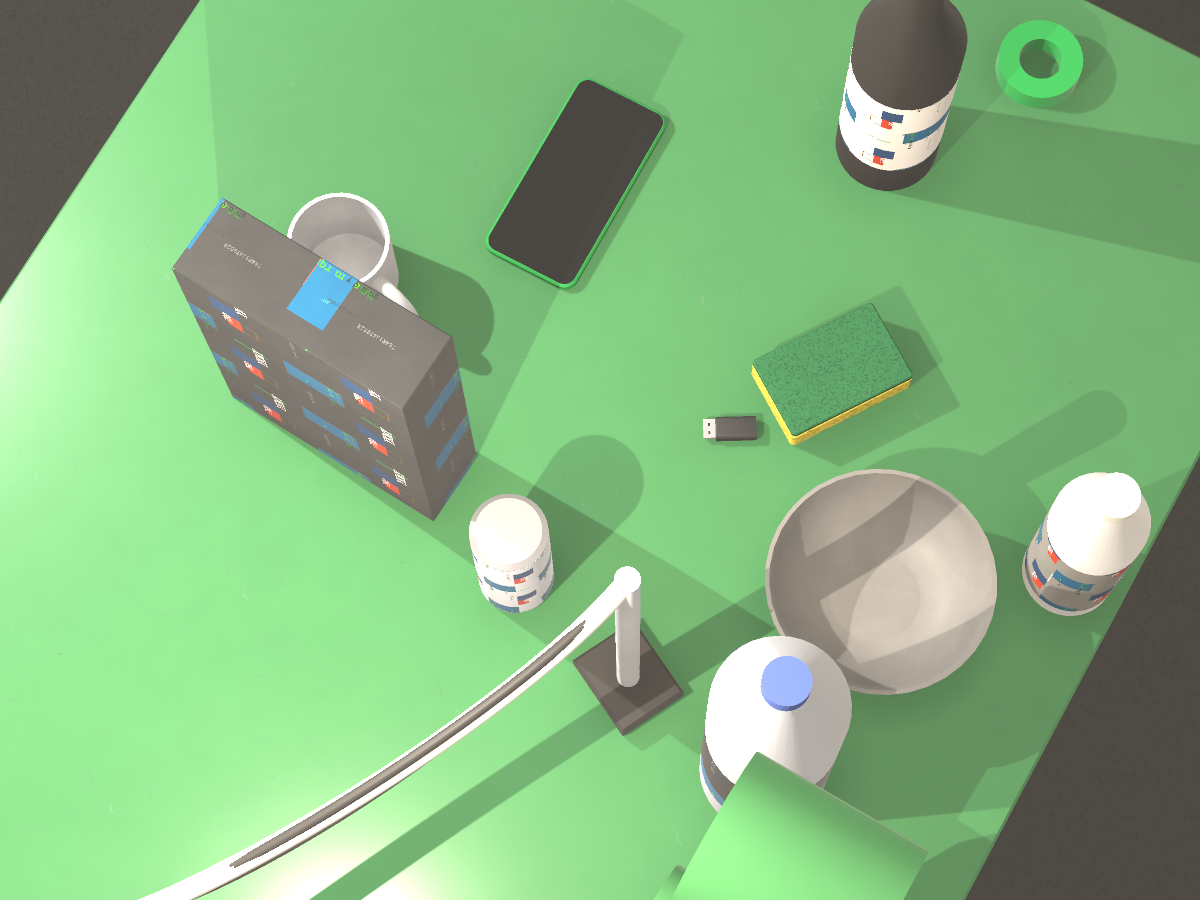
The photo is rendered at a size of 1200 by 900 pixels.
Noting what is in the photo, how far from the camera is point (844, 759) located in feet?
6.232

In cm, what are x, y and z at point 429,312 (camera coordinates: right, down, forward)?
(-12.4, -10.0, 199.4)

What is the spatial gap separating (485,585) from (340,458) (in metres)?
0.151

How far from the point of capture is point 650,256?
2004 mm

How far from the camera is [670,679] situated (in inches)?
74.86

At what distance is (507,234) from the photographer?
2001mm

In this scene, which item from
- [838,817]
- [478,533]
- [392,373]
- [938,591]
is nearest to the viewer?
[838,817]

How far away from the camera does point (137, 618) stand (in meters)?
1.933

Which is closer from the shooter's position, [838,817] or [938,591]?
[838,817]

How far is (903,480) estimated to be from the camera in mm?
1907

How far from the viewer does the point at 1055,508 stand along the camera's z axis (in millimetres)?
1797

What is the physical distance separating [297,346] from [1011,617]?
559 millimetres

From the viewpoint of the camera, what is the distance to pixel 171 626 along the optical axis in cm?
193.1

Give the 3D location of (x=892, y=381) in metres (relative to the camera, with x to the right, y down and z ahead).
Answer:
(0.208, -0.049, 1.945)

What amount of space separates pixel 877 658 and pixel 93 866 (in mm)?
562

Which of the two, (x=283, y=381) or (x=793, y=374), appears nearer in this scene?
(x=283, y=381)

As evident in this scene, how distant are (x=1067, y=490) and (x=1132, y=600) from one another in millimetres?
1079
